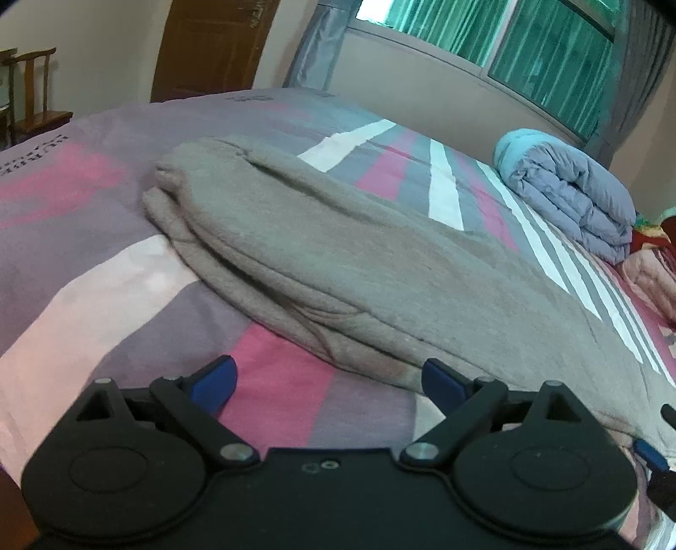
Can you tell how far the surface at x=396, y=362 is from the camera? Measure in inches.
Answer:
6.6 in
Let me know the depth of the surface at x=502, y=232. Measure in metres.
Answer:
0.455 m
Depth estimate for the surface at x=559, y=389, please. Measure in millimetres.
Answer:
77 mm
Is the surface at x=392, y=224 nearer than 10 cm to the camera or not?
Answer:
no
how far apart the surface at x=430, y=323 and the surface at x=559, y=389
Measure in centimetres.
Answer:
12.1 cm
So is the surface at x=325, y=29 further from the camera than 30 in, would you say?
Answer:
yes
